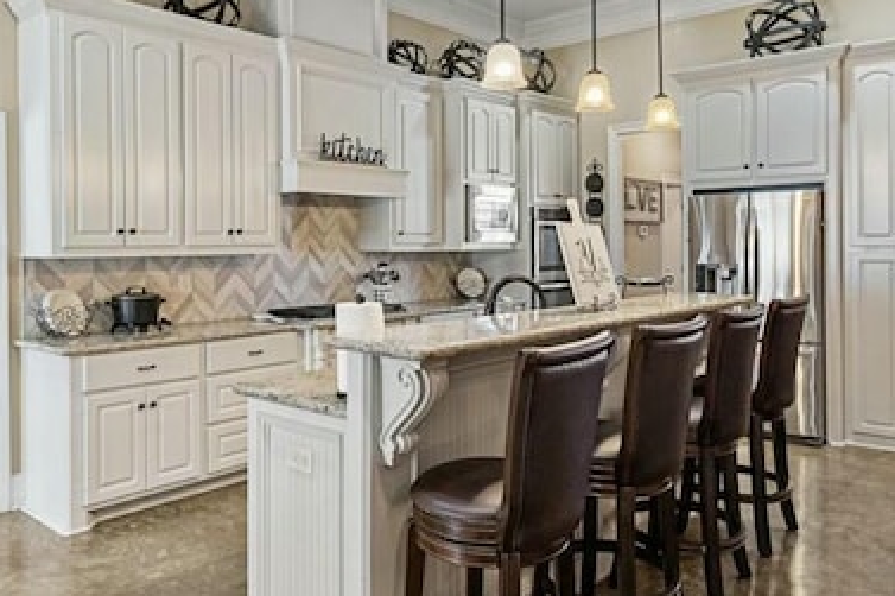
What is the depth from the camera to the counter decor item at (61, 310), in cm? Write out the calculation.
Edge pixels: (37, 313), (89, 313)
True span parallel to the image plane ≈ 26.8 cm
Span in pixels = 89 - 37 = 52 px
Focal length ≈ 770 px
Depth = focal length · true span / span in pixels = 770 · 26.8 / 52 = 396.8 cm
